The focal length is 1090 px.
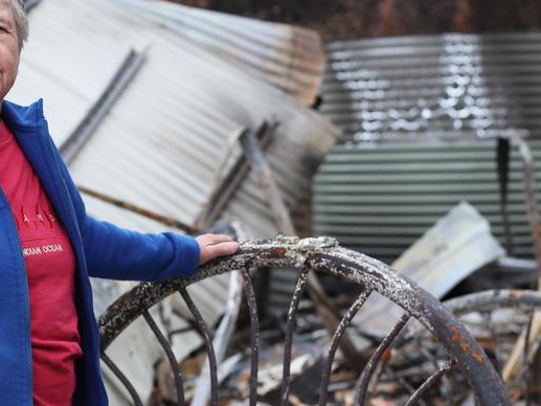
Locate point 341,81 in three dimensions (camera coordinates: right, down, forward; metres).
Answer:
(0.51, -0.88, 7.86)

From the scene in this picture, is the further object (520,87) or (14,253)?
(520,87)

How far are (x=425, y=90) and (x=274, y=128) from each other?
1623 millimetres

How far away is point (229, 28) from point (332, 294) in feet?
6.60

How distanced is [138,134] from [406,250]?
243cm

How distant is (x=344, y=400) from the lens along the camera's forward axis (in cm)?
516

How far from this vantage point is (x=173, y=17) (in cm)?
697

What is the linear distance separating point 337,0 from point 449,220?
412 inches

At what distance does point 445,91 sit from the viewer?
760cm

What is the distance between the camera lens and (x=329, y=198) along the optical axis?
800cm

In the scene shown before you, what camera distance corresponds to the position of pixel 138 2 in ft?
23.0

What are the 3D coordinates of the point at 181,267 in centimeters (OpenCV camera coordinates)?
(-19, 14, 234)

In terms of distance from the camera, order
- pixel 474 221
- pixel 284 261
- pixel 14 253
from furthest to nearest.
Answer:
pixel 474 221 > pixel 284 261 > pixel 14 253

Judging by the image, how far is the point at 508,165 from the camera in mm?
6990

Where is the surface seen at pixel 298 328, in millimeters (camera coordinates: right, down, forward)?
(175, 781, 6871)

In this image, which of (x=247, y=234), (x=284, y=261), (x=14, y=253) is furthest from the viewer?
(x=247, y=234)

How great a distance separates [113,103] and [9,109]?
4.05 metres

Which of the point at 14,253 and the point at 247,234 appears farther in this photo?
the point at 247,234

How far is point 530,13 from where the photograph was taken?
13438 millimetres

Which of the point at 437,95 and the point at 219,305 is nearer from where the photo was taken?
the point at 219,305

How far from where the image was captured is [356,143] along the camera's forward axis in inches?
307

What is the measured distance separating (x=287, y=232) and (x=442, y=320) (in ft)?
10.4

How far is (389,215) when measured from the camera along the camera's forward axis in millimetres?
7721
